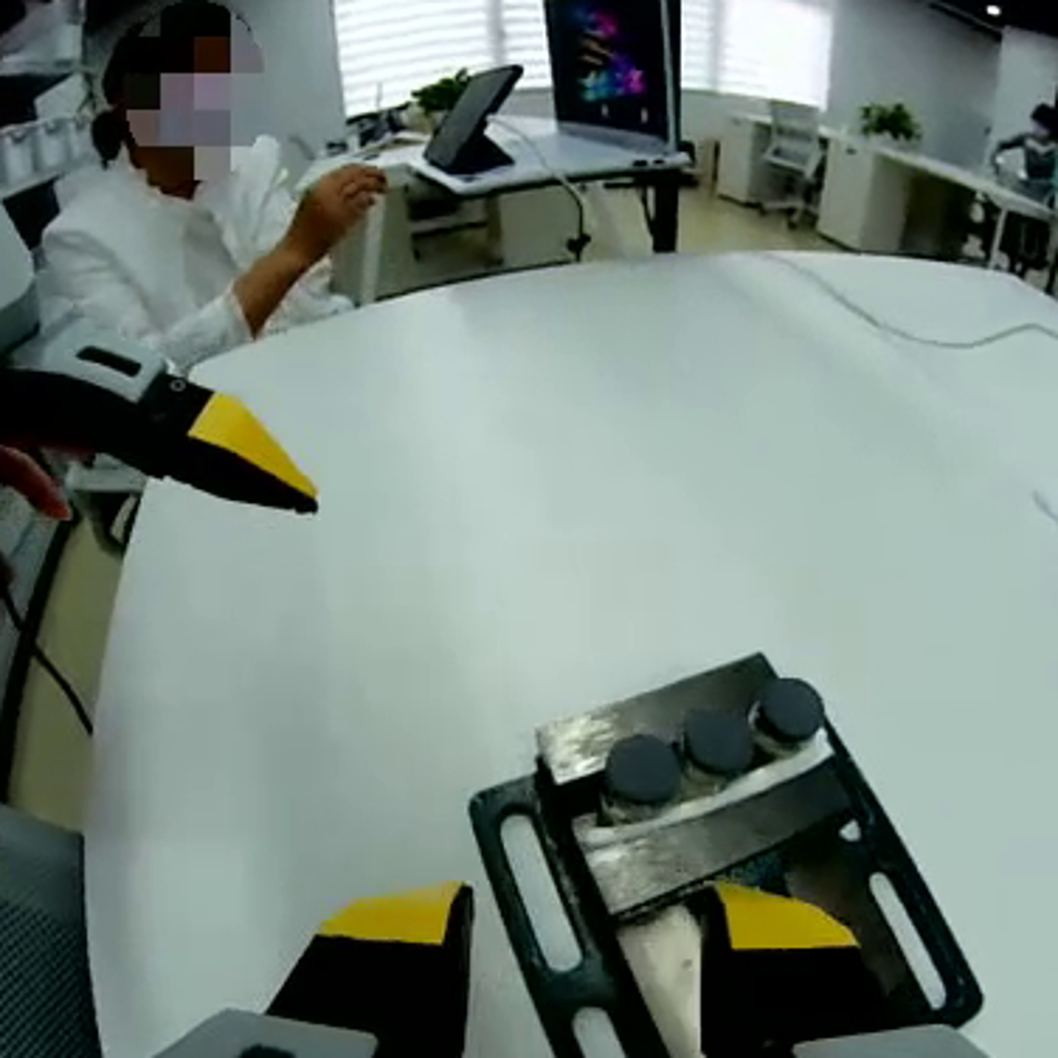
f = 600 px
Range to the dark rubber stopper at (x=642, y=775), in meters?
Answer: Around 0.14 meters.
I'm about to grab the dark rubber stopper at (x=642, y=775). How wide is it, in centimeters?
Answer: I'd put it at 2 centimeters.
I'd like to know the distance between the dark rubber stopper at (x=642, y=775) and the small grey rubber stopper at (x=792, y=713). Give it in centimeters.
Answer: I get 4 centimeters.
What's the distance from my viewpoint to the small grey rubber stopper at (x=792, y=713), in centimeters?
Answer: Its depth is about 15 centimeters.
